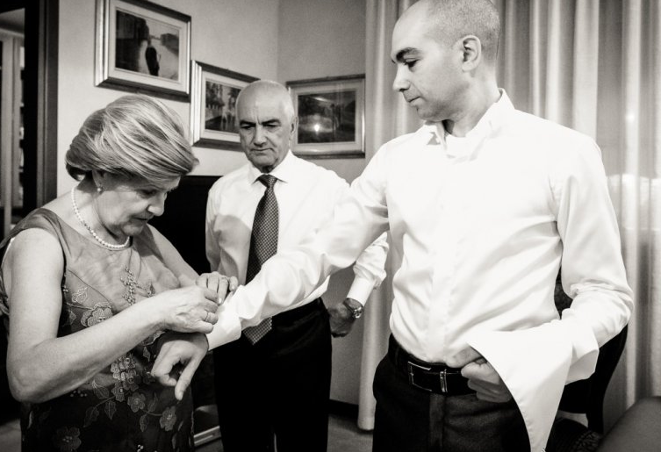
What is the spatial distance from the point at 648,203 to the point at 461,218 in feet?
6.04

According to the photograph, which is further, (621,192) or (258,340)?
(621,192)

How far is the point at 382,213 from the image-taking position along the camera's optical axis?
1.78 m

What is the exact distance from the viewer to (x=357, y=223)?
5.85ft

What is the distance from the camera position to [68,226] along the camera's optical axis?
4.64ft

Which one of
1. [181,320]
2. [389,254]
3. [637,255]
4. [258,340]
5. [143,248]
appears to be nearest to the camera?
[181,320]

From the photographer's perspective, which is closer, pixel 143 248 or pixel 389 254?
pixel 143 248

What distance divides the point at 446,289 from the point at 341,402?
2.59 metres

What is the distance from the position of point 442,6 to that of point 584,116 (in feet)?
5.64

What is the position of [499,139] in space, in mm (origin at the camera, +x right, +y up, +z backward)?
(436, 225, -1518)

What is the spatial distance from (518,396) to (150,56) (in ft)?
8.72

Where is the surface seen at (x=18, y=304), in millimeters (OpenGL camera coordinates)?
(-655, -166, -1249)

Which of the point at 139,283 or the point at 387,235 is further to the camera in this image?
the point at 387,235

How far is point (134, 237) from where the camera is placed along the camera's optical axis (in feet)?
5.33

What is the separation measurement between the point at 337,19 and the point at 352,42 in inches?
7.9

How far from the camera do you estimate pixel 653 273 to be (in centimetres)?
281

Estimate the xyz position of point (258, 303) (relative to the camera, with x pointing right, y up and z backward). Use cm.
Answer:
(-19, -21, -159)

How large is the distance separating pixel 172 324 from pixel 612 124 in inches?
98.9

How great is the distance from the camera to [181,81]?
3.32 m

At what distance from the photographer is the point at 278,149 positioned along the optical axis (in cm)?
259

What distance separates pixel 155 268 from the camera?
1612mm

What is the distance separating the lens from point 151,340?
4.95ft

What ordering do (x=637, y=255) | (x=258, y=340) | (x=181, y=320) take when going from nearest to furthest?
1. (x=181, y=320)
2. (x=258, y=340)
3. (x=637, y=255)
